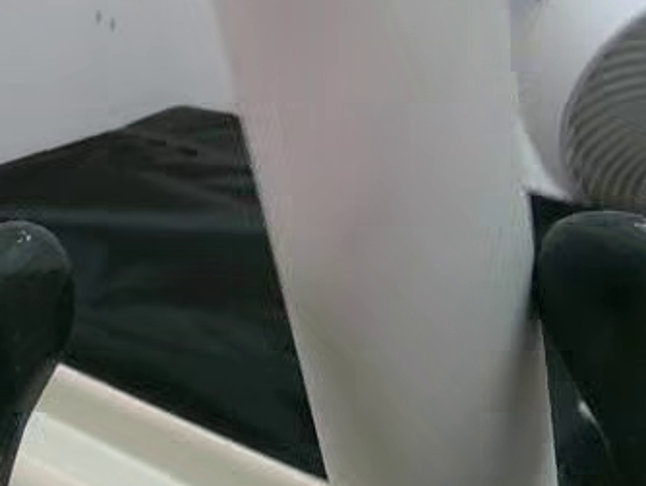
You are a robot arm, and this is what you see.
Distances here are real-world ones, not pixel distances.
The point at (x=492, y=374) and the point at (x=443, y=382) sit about 0.006 metres from each other.
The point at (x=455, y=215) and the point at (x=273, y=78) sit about 0.024 metres from each other.
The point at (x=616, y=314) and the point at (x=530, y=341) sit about 0.013 metres from each other.
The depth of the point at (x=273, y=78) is 0.079 metres.
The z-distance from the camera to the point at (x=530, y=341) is 0.096 metres.
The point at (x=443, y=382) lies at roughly 0.090 metres from the camera.
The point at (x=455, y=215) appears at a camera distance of 0.085 metres.
